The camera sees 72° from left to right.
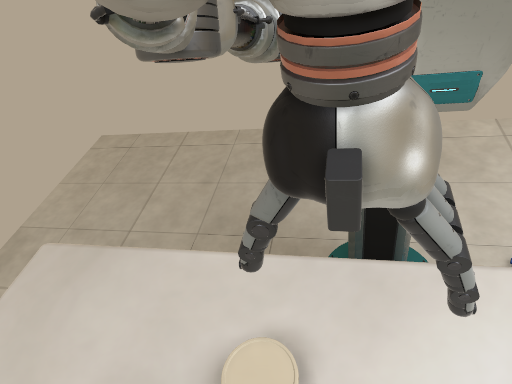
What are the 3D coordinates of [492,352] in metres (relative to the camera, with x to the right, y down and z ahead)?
(0.390, 0.265, 0.581)

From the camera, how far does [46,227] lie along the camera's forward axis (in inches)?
91.85

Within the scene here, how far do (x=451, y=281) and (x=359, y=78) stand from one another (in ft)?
0.46

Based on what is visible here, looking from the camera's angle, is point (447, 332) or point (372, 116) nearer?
point (372, 116)

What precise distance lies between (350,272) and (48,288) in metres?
0.71

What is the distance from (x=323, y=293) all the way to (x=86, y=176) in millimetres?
2481

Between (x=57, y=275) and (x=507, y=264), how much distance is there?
176.9cm

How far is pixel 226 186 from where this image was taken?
232.6 cm

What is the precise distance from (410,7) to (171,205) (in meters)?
2.23

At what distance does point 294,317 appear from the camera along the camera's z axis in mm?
685

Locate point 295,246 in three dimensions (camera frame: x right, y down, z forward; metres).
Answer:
(0.208, 0.288, 1.859)

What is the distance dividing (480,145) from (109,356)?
2.34m

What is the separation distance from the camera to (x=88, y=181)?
265.1 centimetres

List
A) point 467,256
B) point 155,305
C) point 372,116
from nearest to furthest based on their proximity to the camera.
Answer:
point 372,116, point 467,256, point 155,305

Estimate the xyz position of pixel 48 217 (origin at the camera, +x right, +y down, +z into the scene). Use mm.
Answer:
(-1419, 174, 2409)

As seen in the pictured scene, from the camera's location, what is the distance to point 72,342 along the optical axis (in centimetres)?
72.9

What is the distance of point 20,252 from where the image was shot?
2195 millimetres

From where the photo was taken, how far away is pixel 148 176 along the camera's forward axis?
256.5 cm

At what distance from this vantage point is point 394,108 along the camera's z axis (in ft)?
0.50

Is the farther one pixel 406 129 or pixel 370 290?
pixel 370 290

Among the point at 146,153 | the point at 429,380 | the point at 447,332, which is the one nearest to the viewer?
the point at 429,380

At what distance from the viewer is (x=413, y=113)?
0.16m
